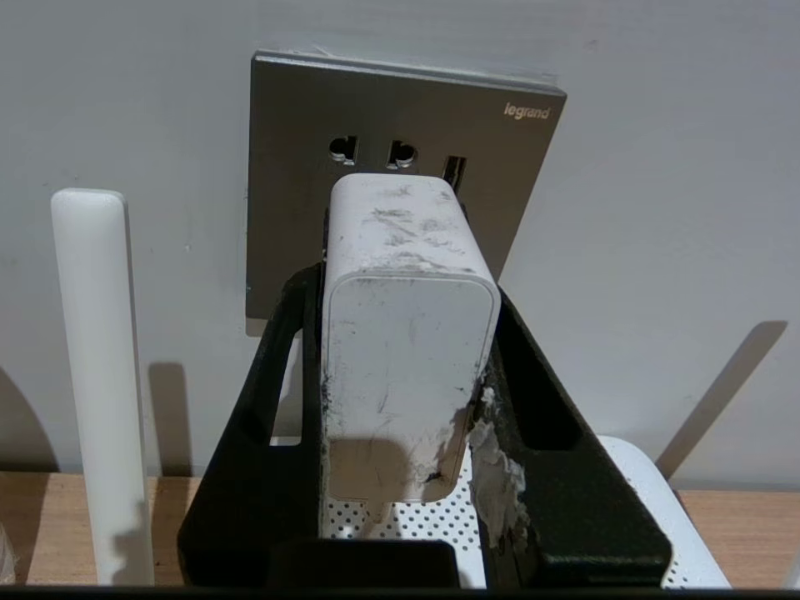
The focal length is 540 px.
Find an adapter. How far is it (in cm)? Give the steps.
Pixel: (407, 334)
Opposite edges: (321, 352), (488, 358)
Size in the image = √((488 - 321)² + (358 - 352)²) = 167 px
Real size ≈ 3.0 cm
Distance from the camera = focal length · real size / size in the image = 540 · 3.0 / 167 = 9.7 cm
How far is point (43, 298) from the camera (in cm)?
19.5
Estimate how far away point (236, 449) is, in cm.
7.9
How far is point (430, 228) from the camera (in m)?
0.10
